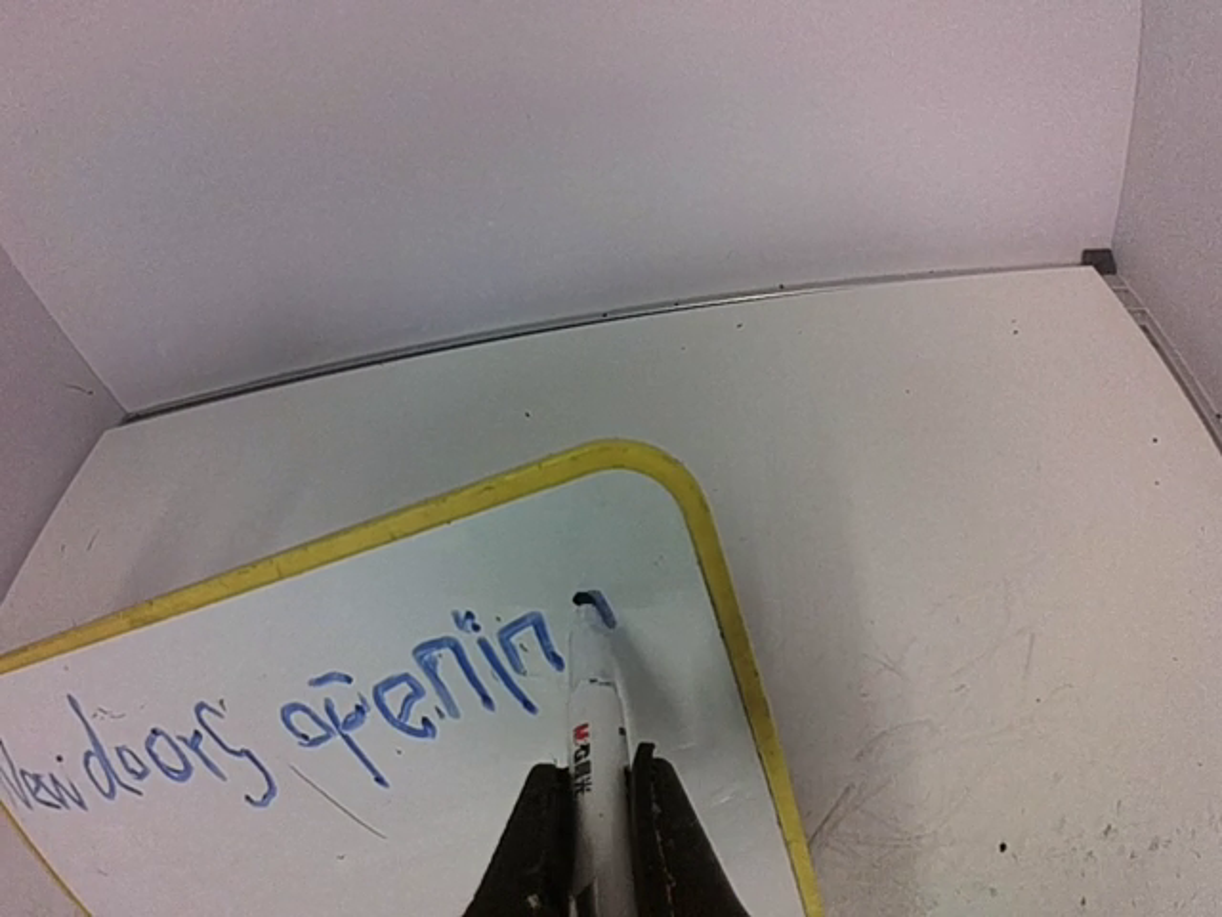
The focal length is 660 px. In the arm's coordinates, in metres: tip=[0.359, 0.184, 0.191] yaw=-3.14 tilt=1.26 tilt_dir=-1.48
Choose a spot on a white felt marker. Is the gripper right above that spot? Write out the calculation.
White felt marker: at (596, 711)
Spot straight below the gripper: (732, 911)
Error right in the image ≈ -0.002 m
Error up in the image ≈ 0.014 m
Image right, in the arm's axes = (cos(yaw), sin(yaw)) = (cos(-3.14), sin(-3.14)) = (-1.000, -0.002)
Image up, in the arm's axes = (-sin(yaw), cos(yaw)) = (0.002, -1.000)
Move = error right × image right + error up × image up = -0.002 × (-1.000, -0.002) + 0.014 × (0.002, -1.000) = (0.002, -0.014) m
New position = tip + move = (0.359, 0.184) + (0.002, -0.014) = (0.361, 0.170) m
Length of the move = √(0.002² + (-0.014)²) = 0.014 m
Lined up (within 0.02 m)? 0.014 < 0.02, so yes
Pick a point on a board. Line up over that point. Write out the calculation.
Board: at (302, 734)
Spot straight below the gripper: (732, 911)
Error right in the image ≈ -0.092 m
Error up in the image ≈ 0.027 m
Image right, in the arm's axes = (cos(yaw), sin(yaw)) = (cos(-3.14), sin(-3.14)) = (-1.000, -0.002)
Image up, in the arm's axes = (-sin(yaw), cos(yaw)) = (0.002, -1.000)
Move = error right × image right + error up × image up = -0.092 × (-1.000, -0.002) + 0.027 × (0.002, -1.000) = (0.092, -0.027) m
New position = tip + move = (0.359, 0.184) + (0.092, -0.027) = (0.451, 0.157) m
Length of the move = √(0.092² + (-0.027)²) = 0.096 m
Lined up before moving (within 0.02 m)? 0.096 ≥ 0.02, so no
